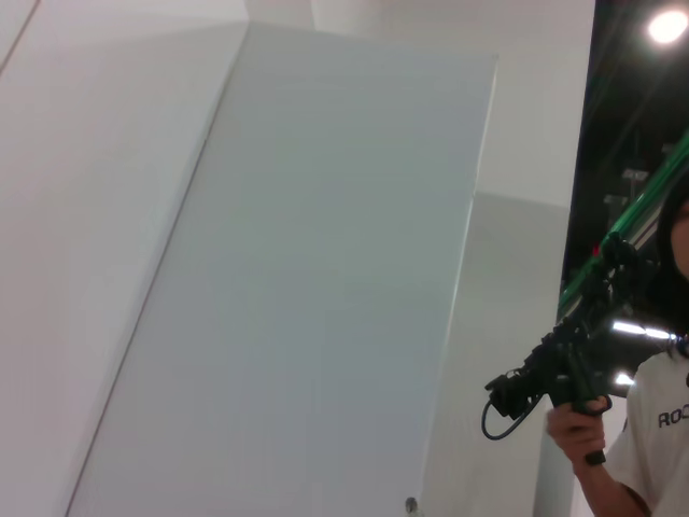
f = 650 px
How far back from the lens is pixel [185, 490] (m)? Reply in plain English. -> The z-distance from the camera to pixel [185, 490] is 0.746 metres.
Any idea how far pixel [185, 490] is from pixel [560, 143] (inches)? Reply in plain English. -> The distance from pixel [185, 490] to pixel [560, 143] is 82.8 inches.
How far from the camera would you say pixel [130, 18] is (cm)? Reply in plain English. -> Pixel [130, 18] appears at a camera distance of 68.2 centimetres.
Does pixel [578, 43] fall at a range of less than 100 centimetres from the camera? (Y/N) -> N
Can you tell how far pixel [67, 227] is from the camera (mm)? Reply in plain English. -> Pixel [67, 227] lies at roughly 644 millimetres from the camera.
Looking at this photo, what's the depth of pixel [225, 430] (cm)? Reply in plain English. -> From where the picture was taken, pixel [225, 430] is about 77.0 centimetres away.
